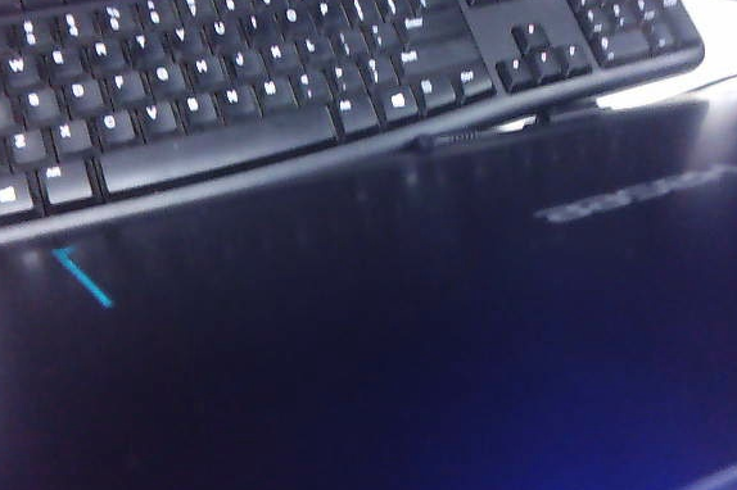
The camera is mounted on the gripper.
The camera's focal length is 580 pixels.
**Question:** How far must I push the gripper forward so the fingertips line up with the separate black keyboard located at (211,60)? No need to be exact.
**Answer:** approx. 23cm

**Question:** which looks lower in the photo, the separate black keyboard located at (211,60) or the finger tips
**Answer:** the finger tips

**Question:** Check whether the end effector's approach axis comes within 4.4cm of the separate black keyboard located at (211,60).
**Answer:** no

